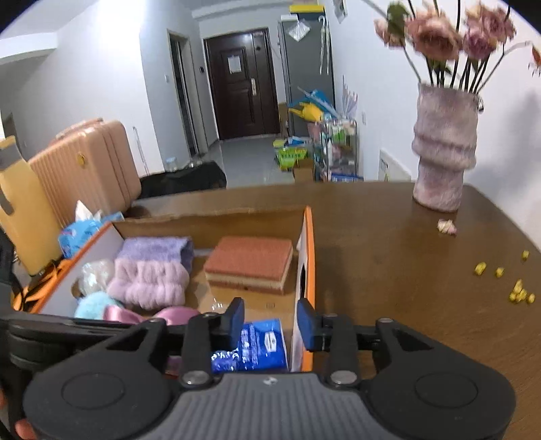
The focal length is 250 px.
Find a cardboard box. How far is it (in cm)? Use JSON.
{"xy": [303, 170], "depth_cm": 202.5}
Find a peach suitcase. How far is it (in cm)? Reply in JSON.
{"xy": [89, 165], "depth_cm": 40.9}
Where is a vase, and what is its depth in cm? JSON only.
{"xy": [444, 143], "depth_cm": 33.1}
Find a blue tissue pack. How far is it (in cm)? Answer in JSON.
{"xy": [260, 350], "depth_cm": 20.6}
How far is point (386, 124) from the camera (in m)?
1.153
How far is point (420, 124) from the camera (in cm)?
36.8
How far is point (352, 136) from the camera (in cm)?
175.4
